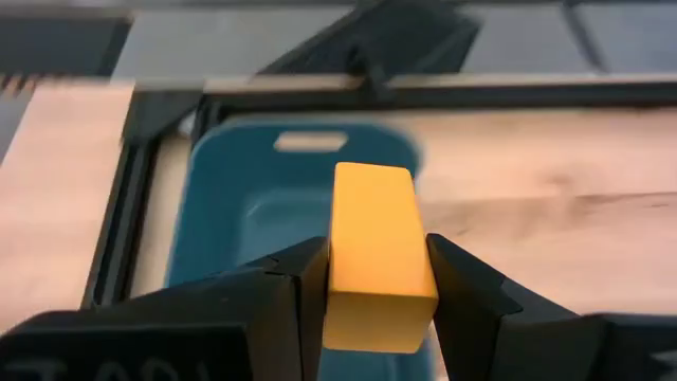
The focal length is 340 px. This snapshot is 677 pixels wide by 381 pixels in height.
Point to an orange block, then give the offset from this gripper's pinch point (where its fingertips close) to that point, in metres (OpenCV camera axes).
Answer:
[376,254], offset (-0.001, -0.002, -0.013)

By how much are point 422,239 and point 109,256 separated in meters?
0.244

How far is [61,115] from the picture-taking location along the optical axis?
30.7cm

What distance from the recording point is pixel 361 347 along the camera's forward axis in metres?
0.101

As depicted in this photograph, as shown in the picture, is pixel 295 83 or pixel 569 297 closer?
pixel 569 297

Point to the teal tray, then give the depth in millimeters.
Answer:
(244, 212), 270 millimeters

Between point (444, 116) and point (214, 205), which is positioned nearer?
point (214, 205)

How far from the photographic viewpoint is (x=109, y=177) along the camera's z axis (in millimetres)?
284

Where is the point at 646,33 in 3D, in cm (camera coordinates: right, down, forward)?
(138.3, -72.9, 154.3)

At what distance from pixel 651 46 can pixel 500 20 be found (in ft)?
2.110

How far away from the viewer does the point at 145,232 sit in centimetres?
26.8

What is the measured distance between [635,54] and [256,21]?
1.617 m

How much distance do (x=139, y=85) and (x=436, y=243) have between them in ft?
1.075

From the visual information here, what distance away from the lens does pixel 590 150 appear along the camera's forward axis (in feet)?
1.072

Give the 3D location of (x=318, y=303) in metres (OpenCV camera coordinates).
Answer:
(-0.006, 0.027, 0.086)

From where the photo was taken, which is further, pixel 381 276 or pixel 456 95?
pixel 456 95

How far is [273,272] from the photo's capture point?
0.069 meters

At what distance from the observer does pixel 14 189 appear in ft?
0.901

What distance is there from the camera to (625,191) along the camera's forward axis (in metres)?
0.309
